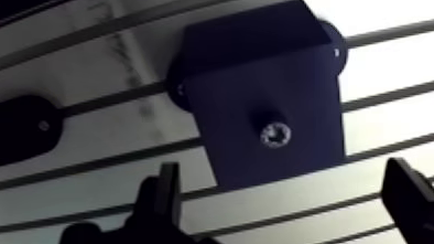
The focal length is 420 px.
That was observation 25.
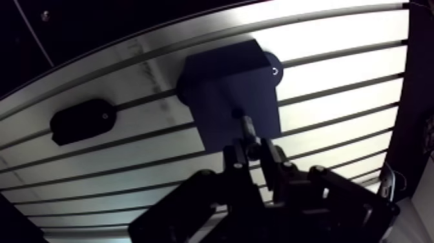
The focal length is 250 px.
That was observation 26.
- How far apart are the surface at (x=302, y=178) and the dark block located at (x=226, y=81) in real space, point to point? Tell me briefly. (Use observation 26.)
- Estimated: 0.103 m.
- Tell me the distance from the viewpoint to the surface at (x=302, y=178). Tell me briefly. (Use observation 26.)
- Roughly 0.120 m from the viewpoint.
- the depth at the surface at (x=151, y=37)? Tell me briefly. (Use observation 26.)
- Maybe 0.237 m.
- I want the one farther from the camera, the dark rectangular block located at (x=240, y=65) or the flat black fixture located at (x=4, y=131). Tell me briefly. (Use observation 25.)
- Farther: the flat black fixture
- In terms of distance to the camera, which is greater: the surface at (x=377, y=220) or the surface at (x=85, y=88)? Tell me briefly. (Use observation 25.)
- The surface at (x=377, y=220) sits farther back.
